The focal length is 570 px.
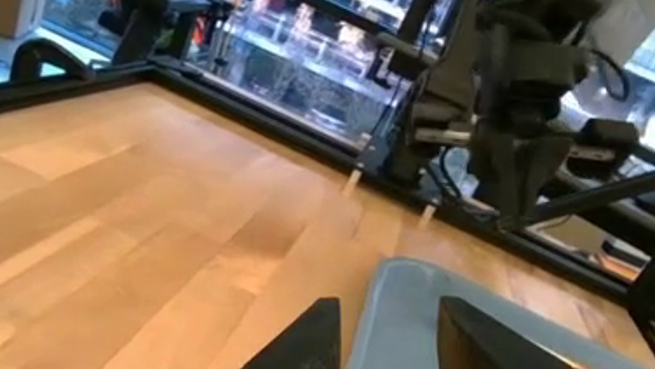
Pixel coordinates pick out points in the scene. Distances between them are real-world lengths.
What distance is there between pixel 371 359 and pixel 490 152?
19.9 centimetres

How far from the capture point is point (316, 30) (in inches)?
130.29

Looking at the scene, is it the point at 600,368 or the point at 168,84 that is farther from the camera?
the point at 168,84

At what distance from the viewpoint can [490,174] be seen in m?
0.48

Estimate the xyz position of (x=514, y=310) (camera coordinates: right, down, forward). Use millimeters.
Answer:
(183, 124, 541)

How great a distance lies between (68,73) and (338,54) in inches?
109.83

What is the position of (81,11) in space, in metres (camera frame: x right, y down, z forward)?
(-1.368, -0.957, 3.206)

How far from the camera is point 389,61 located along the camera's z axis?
49.50 inches

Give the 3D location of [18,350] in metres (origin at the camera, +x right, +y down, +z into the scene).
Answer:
(-0.157, 0.085, 0.281)

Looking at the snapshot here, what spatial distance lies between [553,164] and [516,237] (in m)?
0.33

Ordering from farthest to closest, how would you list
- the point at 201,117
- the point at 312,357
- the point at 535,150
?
the point at 201,117, the point at 535,150, the point at 312,357

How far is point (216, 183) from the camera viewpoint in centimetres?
56.8

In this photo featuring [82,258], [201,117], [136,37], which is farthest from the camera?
[136,37]

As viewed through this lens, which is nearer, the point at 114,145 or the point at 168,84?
the point at 114,145

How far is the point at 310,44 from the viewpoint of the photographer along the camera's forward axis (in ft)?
10.93

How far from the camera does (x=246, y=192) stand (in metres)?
0.58

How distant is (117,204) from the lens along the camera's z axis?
450mm

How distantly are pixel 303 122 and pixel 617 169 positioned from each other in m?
0.46

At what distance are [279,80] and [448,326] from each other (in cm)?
339.5

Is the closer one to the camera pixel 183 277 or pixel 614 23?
pixel 183 277

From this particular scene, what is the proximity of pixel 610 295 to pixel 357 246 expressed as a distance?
0.41 m

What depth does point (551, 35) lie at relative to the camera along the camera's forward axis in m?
0.48

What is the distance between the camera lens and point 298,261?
0.49 metres
